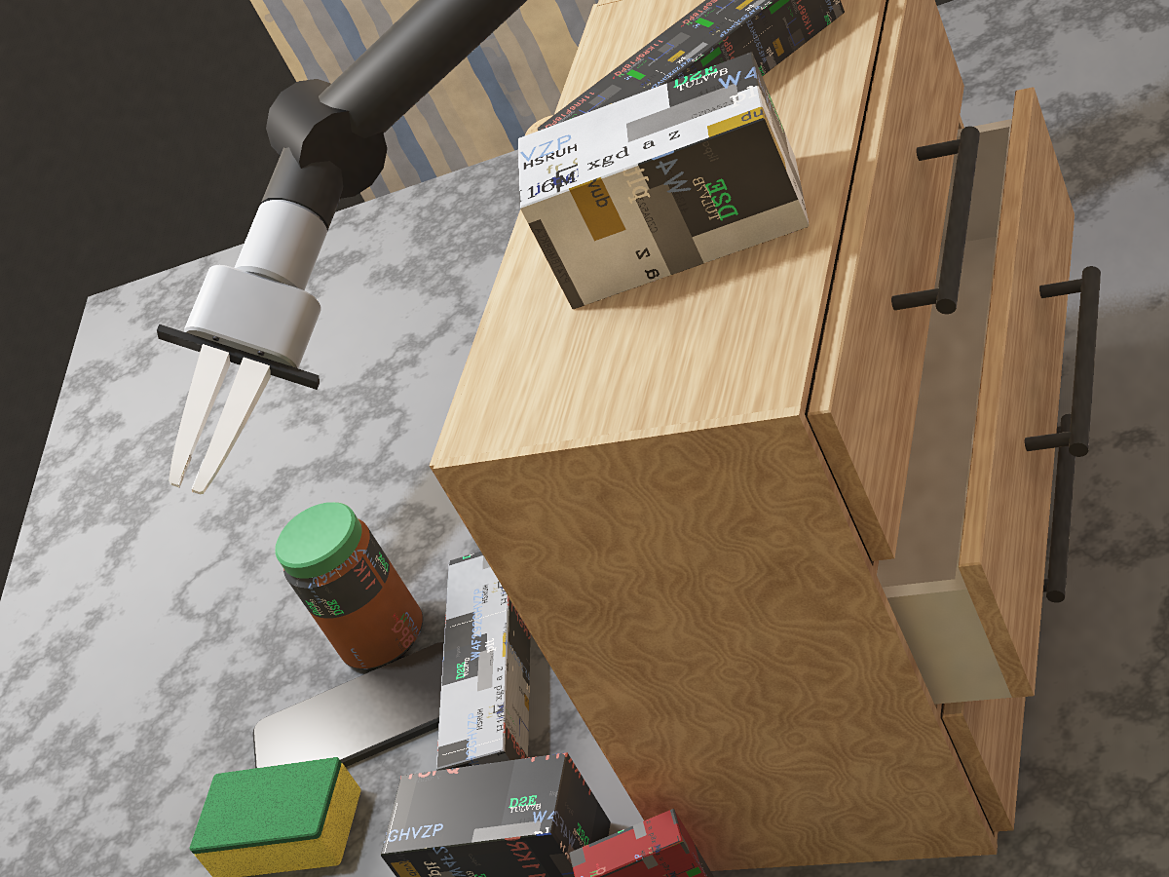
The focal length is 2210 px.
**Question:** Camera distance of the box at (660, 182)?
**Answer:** 3.7 feet

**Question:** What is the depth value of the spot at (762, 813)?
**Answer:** 4.2 feet

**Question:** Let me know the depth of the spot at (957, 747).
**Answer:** 4.0 feet

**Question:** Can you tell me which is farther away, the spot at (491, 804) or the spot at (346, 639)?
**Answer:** The spot at (346, 639)

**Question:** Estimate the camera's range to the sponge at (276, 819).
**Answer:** 4.8 feet

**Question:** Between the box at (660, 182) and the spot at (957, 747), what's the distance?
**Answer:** 1.2 feet

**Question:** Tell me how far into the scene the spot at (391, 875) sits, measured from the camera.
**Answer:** 4.7 feet

